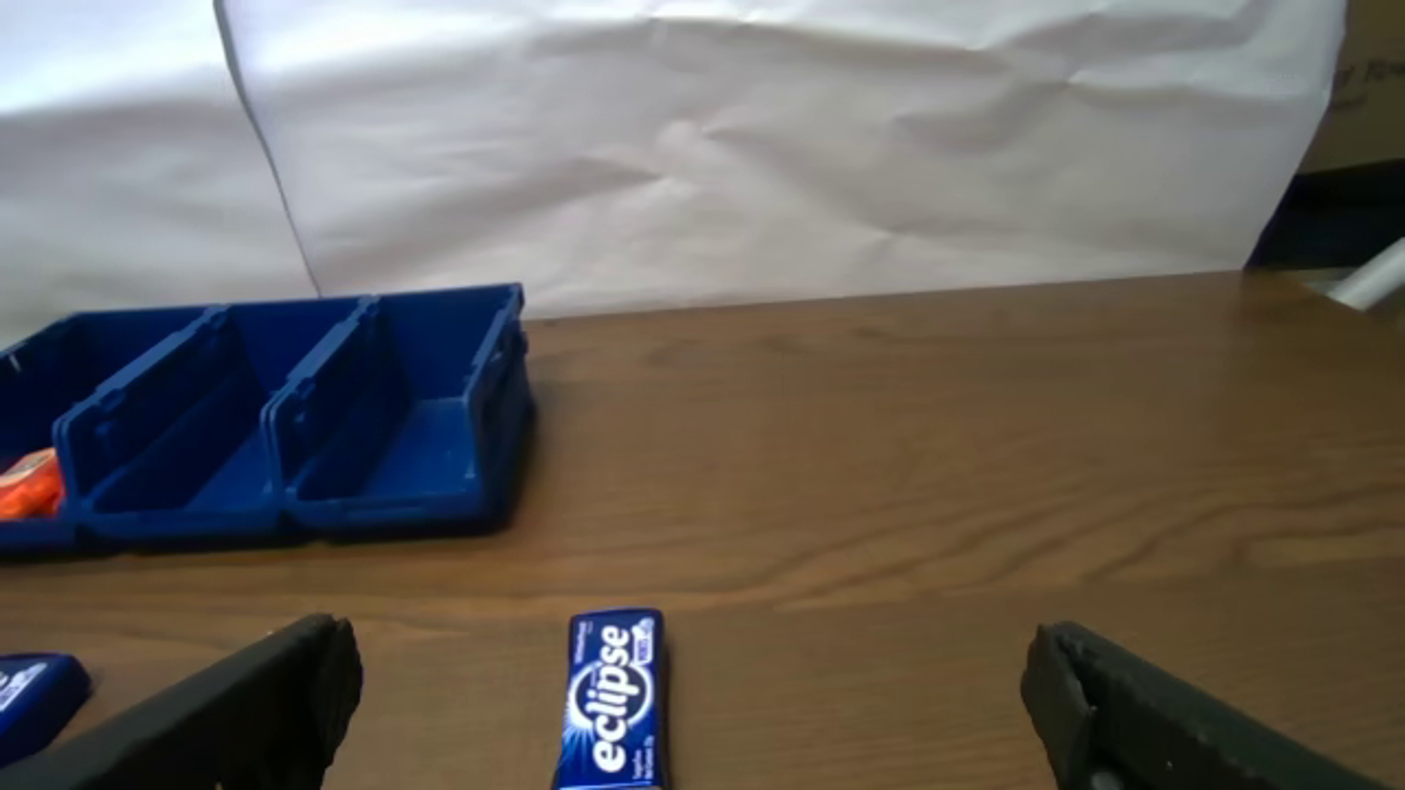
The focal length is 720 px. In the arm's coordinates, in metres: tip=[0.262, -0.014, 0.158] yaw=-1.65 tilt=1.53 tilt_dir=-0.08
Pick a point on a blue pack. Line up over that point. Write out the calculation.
Blue pack: at (617, 712)
Where the gripper would land: below the picture
Error right in the picture ≈ -0.039 m
Error up in the picture ≈ 0.093 m
Picture right, in the arm's axes = (cos(yaw), sin(yaw)) = (cos(-1.65), sin(-1.65)) = (-0.079, -0.997)
Picture up, in the arm's axes = (-sin(yaw), cos(yaw)) = (0.997, -0.079)
Move = error right × picture right + error up × picture up = -0.039 × (-0.079, -0.997) + 0.093 × (0.997, -0.079) = (0.096, 0.032) m
Goal = tip + move = (0.262, -0.014) + (0.096, 0.032) = (0.358, 0.018) m
Length of the move = √(0.096² + 0.032²) = 0.101 m
Lined up before moving (within 0.02 m)? 0.101 ≥ 0.02, so no
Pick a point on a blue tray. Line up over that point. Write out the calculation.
Blue tray: at (279, 407)
Where the gripper would land: below the picture
Error right in the picture ≈ -0.212 m
Error up in the picture ≈ 0.223 m
Picture right, in the arm's axes = (cos(yaw), sin(yaw)) = (cos(-1.65), sin(-1.65)) = (-0.079, -0.997)
Picture up, in the arm's axes = (-sin(yaw), cos(yaw)) = (0.997, -0.079)
Move = error right × picture right + error up × picture up = -0.212 × (-0.079, -0.997) + 0.223 × (0.997, -0.079) = (0.239, 0.194) m
Goal = tip + move = (0.262, -0.014) + (0.239, 0.194) = (0.501, 0.180) m
Length of the move = √(0.239² + 0.194²) = 0.308 m
Lined up before moving (within 0.02 m)? 0.308 ≥ 0.02, so no
